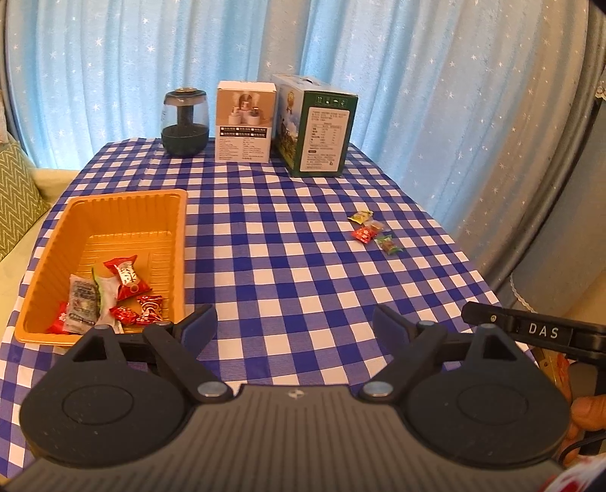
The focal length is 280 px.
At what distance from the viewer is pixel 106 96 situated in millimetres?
785

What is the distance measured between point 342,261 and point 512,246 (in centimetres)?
118.1

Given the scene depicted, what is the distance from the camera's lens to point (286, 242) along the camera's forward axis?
46.5cm

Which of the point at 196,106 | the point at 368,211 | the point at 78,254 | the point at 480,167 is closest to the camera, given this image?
the point at 78,254

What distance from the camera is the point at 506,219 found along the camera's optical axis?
102.7 centimetres

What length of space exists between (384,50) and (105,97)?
99.2cm

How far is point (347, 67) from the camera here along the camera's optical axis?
0.738m

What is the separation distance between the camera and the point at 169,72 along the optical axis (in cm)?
75.3

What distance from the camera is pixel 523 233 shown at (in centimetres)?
102.2

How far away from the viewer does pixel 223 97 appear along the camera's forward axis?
0.560m

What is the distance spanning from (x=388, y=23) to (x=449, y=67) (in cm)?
26.3

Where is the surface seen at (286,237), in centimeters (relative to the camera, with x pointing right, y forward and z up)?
(-1.5, 47.4, 0.4)

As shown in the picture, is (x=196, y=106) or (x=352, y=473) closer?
(x=352, y=473)

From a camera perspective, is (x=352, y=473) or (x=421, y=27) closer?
(x=352, y=473)

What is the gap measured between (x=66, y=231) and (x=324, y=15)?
889 mm

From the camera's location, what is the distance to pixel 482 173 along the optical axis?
1008mm

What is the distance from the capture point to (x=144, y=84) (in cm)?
78.6

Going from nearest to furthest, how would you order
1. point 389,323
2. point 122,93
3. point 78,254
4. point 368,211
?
point 389,323 < point 78,254 < point 368,211 < point 122,93

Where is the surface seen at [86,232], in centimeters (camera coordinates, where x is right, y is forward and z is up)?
(-35.2, 38.4, 1.2)

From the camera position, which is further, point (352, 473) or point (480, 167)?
point (480, 167)

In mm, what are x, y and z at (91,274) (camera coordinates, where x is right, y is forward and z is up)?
(-304, 340, -52)

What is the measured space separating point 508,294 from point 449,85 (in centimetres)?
100.0

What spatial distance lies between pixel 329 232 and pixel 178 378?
45.1 cm
